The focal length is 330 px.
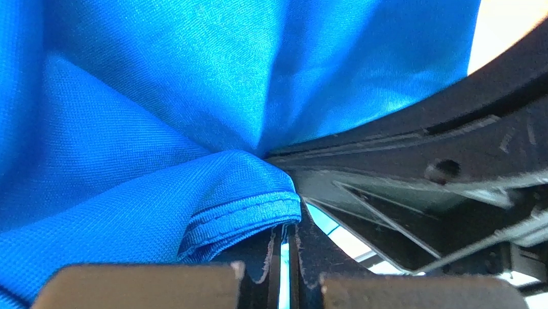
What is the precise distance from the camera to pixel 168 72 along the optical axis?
106mm

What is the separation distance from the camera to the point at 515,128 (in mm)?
83

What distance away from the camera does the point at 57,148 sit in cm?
9.4

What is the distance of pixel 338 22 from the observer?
0.126 metres

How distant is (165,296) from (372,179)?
93mm

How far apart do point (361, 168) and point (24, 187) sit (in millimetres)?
101

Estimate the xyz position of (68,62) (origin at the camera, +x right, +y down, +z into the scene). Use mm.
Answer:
(-57, -26, 94)

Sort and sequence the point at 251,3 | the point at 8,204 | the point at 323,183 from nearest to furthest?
the point at 8,204
the point at 251,3
the point at 323,183

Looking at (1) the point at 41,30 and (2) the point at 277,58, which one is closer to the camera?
(1) the point at 41,30

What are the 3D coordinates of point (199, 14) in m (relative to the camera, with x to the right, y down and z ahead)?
(-0.023, -0.042, 0.102)

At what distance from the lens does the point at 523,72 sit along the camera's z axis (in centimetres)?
8.8

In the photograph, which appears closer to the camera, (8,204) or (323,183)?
(8,204)

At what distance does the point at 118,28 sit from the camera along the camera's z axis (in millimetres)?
94

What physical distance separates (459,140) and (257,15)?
75 millimetres

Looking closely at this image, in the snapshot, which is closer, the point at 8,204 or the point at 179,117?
the point at 8,204

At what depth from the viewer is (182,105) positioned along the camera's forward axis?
0.369 ft

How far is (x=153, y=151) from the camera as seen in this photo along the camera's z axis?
4.12 inches

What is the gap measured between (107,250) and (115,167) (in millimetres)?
29

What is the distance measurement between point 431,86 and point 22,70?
14.8 cm

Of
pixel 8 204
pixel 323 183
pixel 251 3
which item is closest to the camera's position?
pixel 8 204

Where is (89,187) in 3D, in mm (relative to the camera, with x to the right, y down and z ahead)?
(-53, 10, 97)

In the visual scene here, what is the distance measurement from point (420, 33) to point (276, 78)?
0.063 m

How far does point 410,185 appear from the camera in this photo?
0.102 m
